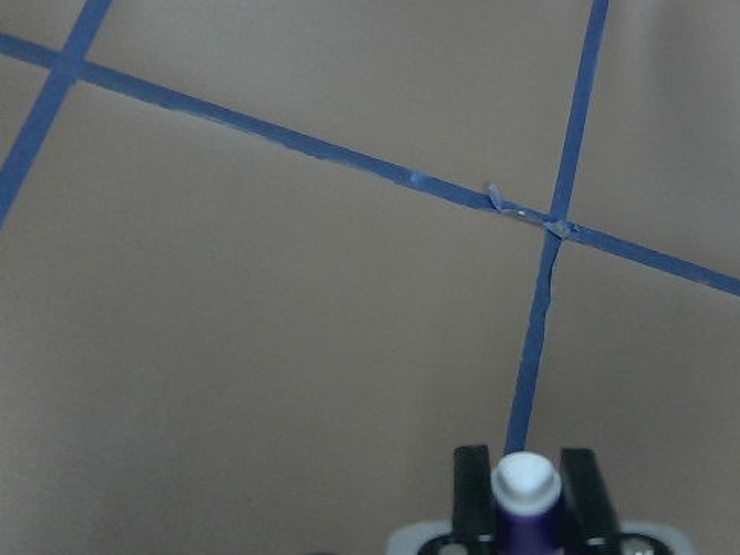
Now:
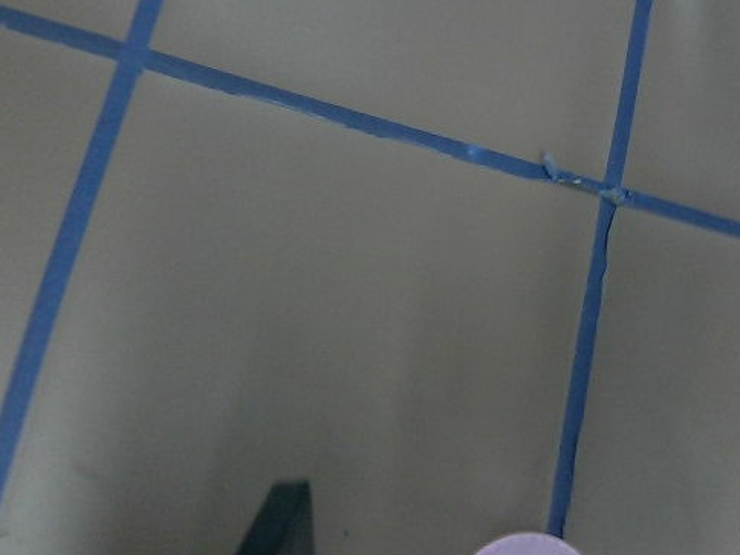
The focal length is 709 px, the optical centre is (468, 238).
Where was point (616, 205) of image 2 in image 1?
[562, 238]
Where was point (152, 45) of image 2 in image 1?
[88, 56]
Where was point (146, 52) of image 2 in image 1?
[81, 63]
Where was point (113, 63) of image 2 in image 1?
[46, 72]
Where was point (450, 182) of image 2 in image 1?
[390, 207]
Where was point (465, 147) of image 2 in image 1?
[408, 173]
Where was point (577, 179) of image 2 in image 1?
[522, 210]
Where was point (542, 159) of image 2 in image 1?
[486, 189]
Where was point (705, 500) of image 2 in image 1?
out of view
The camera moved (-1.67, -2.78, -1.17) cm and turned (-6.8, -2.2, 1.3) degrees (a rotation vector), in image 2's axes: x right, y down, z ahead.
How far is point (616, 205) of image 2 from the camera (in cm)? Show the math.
In image 1: (562, 238)
Lens distortion: small
Without the rotation = (562, 238) rotated by (6.8, 2.2, -1.3) degrees = (590, 151)
Parallax in y = 151 - 205 = -54 px
Pixels from centre = 151 - 238 = -87 px
Depth = (focal length * move down - pixels from centre * move ahead) / parallax = (709 * (-2.78) - (-87) * (-1.17)) / (-54) = (-1971.02 - 101.79) / (-54) = -2072.81 / (-54) = 38.4 cm
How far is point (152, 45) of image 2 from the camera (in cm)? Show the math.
In image 1: (88, 56)
Lens distortion: small
Without the rotation = (88, 56) rotated by (6.8, 2.2, -1.3) degrees = (104, -24)
Parallax in y = -24 - 45 = -69 px
Pixels from centre = -24 - 238 = -262 px
Depth = (focal length * move down - pixels from centre * move ahead) / parallax = (709 * (-2.78) - (-262) * (-1.17)) / (-69) = (-1971.02 - 306.54) / (-69) = -2277.56 / (-69) = 33.0 cm
